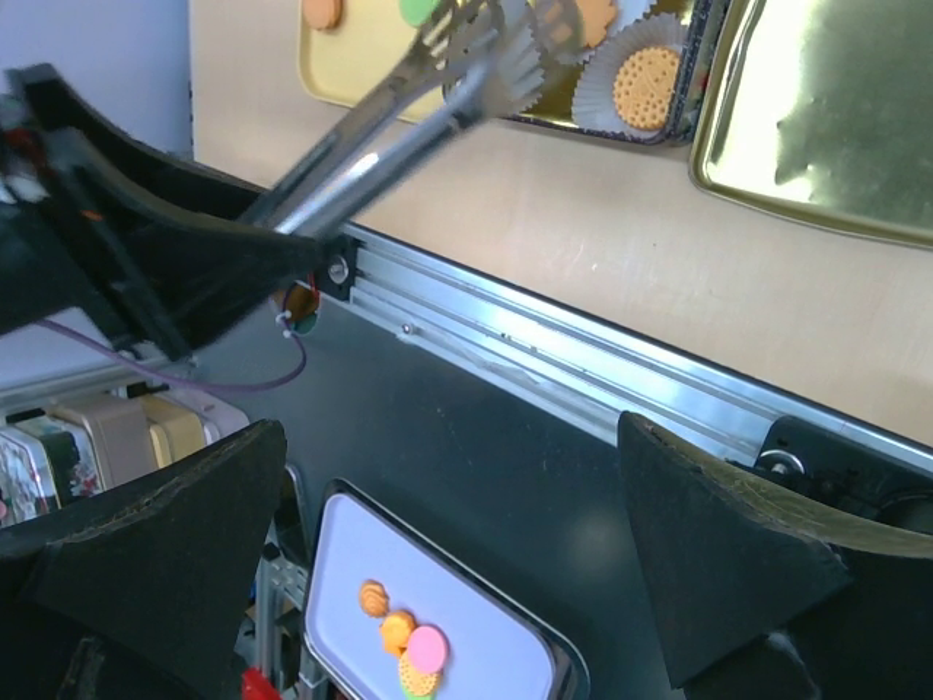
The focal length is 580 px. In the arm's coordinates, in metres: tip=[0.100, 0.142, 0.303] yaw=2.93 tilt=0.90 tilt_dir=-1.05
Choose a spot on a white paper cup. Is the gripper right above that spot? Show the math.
White paper cup: pixel (594, 113)
Going straight down, the gripper lands at: (757, 295)
Gap right in the image ≈ -0.105 m
Gap up in the image ≈ 0.116 m
Image right, in the arm's axes = (cos(yaw), sin(yaw)) = (cos(2.93), sin(2.93)) = (-0.978, 0.210)
Image up, in the arm's axes = (-sin(yaw), cos(yaw)) = (-0.210, -0.978)
Move = gap right × image right + gap up × image up = -0.105 × (-0.978, 0.210) + 0.116 × (-0.210, -0.978) = (0.078, -0.135) m
Target = tip + move = (0.100, 0.142) + (0.078, -0.135) = (0.178, 0.007) m
Distance to move = √(0.078² + (-0.135)²) = 0.156 m
Lined up (within 0.02 m)? 0.156 ≥ 0.02, so no
